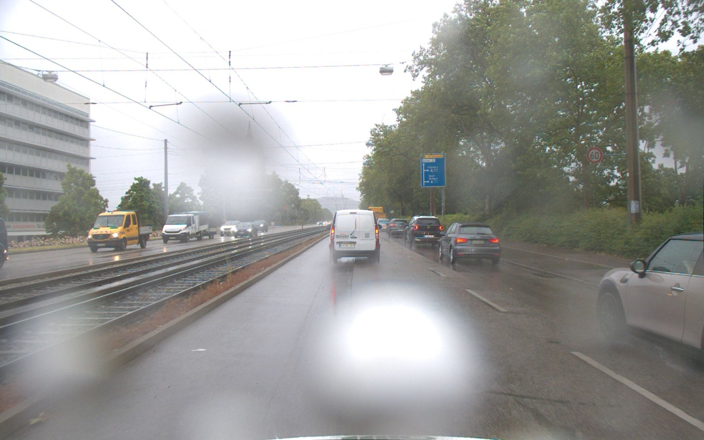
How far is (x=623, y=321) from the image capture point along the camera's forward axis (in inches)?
294

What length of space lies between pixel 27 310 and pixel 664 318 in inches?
460

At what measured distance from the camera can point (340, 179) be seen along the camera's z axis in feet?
63.6

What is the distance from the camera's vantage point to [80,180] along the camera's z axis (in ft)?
186

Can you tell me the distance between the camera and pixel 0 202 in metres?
44.8

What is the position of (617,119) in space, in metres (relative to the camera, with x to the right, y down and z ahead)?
(13.29, -4.71, 30.28)

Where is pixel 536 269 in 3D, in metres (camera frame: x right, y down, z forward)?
(5.89, 1.66, 19.50)

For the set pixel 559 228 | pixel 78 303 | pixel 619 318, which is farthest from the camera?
pixel 559 228

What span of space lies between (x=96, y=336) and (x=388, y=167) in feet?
220

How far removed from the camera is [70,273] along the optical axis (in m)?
19.9

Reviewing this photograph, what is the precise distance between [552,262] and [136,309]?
13629 mm

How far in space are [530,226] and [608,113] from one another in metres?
6.67

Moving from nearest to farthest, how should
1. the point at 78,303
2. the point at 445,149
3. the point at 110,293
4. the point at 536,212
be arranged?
the point at 78,303 → the point at 110,293 → the point at 536,212 → the point at 445,149

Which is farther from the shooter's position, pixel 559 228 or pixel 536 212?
pixel 536 212

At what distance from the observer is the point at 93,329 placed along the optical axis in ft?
33.0

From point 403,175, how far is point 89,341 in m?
67.0

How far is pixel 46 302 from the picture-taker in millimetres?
12909

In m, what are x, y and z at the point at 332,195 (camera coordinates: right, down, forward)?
(-0.84, -0.65, 19.46)

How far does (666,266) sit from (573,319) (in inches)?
123

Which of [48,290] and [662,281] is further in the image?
[48,290]

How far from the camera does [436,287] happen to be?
532 inches

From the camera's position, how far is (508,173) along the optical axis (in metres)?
37.9

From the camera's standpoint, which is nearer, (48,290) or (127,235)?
(48,290)
